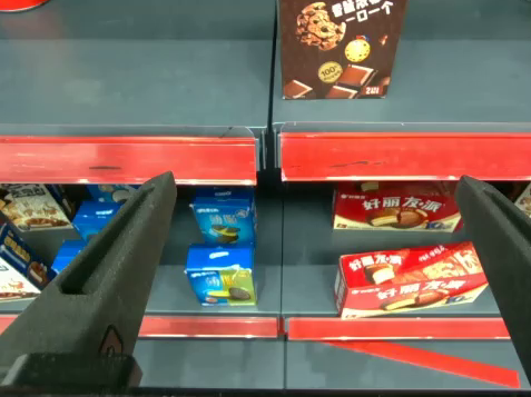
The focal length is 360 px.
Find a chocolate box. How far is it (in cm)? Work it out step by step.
Location: (340, 33)
Edges: (282, 47), (395, 47)
Size in the image = 395 - 282 = 113 px
True size: about 10.0 cm
Depth = focal length * true size / size in the image = 360 * 10.0 / 113 = 31.9 cm
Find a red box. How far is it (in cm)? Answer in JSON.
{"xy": [409, 279], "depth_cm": 56.6}
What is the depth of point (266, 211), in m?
0.775
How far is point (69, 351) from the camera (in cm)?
6.3
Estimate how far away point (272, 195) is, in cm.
80.2
